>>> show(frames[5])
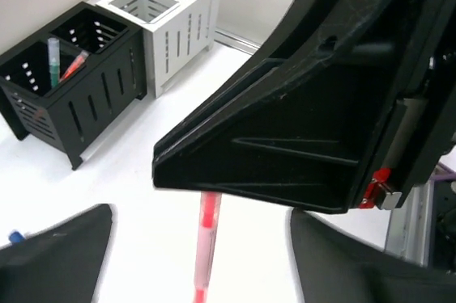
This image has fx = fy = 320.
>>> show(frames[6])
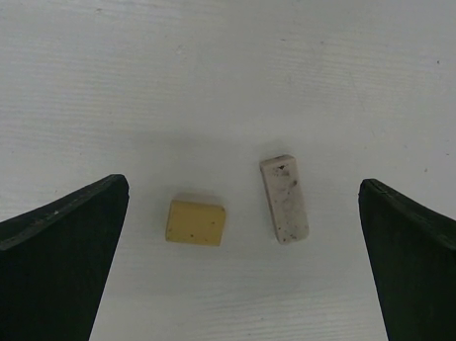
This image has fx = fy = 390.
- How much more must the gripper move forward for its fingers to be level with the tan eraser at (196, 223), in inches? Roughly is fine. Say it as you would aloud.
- one inch
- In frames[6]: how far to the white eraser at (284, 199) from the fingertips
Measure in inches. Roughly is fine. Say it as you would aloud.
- four inches
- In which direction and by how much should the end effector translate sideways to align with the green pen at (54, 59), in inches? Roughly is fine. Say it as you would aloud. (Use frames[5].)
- left seven inches
